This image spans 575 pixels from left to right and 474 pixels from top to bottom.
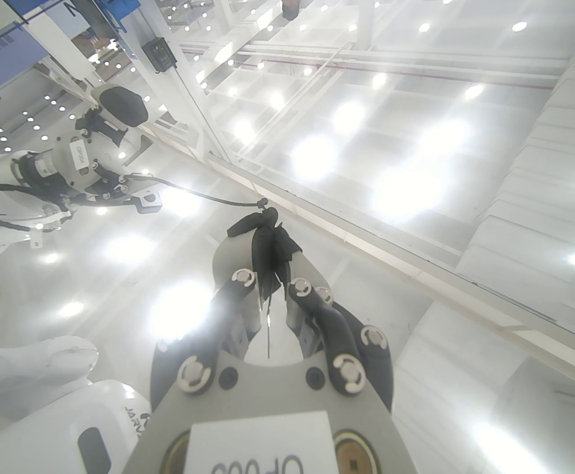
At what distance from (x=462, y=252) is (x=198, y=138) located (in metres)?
9.063

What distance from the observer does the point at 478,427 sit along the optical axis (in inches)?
197.68

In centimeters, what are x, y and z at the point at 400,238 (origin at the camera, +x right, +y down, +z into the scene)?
(337.2, 7.1, 542.7)

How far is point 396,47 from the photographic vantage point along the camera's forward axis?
7.693 meters

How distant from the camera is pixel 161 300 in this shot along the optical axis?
738.8cm

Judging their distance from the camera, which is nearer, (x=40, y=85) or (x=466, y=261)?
(x=466, y=261)

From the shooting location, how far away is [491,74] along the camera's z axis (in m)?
5.770

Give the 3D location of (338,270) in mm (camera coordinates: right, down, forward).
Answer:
(2038, 1164, 6571)

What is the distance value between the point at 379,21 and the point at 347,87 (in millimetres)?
3281

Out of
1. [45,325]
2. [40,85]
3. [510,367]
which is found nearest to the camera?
[510,367]

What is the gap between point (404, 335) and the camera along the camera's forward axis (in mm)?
5746

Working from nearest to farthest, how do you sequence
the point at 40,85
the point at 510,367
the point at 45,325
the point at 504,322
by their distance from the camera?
the point at 504,322
the point at 510,367
the point at 45,325
the point at 40,85

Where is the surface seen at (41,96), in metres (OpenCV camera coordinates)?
(-11.733, -6.954, 9.989)

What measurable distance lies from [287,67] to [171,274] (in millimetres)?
10585

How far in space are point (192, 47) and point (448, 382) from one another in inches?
592.64

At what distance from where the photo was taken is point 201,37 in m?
8.747

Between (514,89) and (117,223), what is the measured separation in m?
14.462

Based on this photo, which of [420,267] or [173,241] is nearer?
[420,267]

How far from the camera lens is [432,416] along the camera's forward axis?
17.083 feet

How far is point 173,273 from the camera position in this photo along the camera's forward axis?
7656mm

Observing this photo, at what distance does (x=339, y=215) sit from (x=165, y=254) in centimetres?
676.2

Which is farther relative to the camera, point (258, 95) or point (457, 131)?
point (258, 95)

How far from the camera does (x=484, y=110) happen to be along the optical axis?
5722mm
